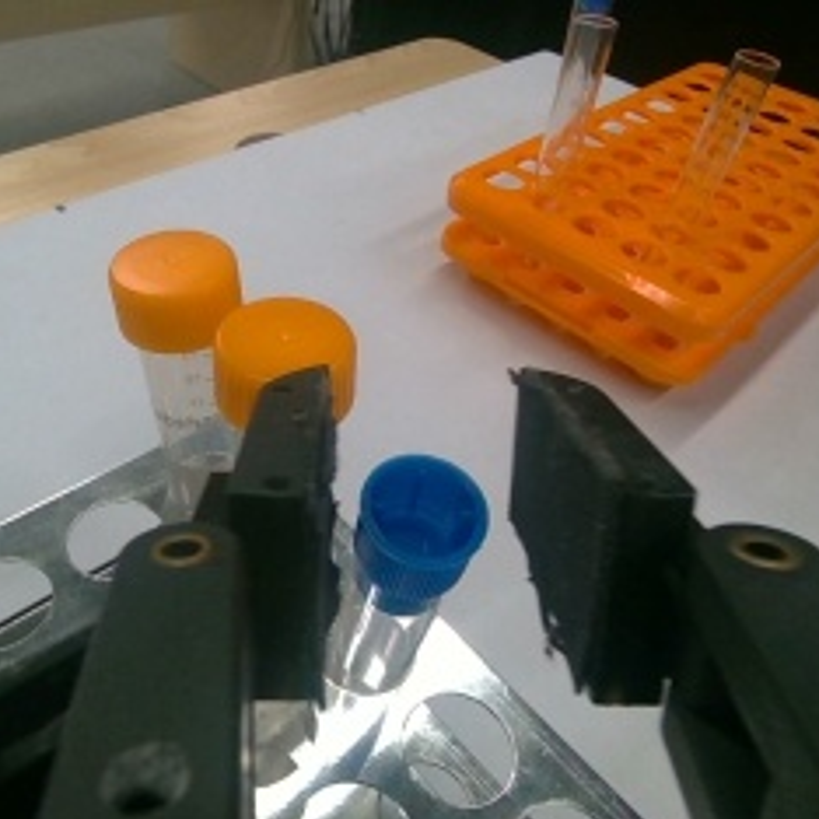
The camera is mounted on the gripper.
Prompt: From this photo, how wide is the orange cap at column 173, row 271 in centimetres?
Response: 1.9

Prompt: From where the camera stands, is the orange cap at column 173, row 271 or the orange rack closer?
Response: orange cap

